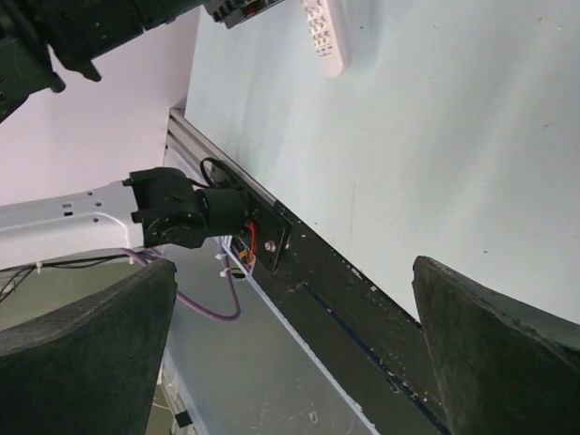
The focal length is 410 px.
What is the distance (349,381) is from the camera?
40.4cm

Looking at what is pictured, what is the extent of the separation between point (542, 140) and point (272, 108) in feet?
1.019

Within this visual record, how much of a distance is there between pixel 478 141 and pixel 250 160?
1.028 feet

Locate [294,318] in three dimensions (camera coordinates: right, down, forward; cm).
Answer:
(0.6, 11.9, 47.2)

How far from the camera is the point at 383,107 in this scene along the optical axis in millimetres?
354

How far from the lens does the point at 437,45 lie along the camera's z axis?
0.307 meters

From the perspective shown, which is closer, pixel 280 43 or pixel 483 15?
pixel 483 15

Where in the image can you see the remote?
(325, 31)

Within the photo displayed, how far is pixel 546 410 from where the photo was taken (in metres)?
0.070

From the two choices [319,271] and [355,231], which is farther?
[319,271]

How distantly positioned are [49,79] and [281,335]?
0.369 metres

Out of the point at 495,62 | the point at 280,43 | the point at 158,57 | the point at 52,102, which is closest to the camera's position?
the point at 495,62

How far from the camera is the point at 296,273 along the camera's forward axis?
1.530ft

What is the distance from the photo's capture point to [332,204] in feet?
1.358

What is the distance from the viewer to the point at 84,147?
69.6cm

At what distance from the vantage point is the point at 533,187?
0.259 metres

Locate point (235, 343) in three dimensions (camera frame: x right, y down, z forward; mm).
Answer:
(-81, 187, 599)

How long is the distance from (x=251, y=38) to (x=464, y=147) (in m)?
0.334
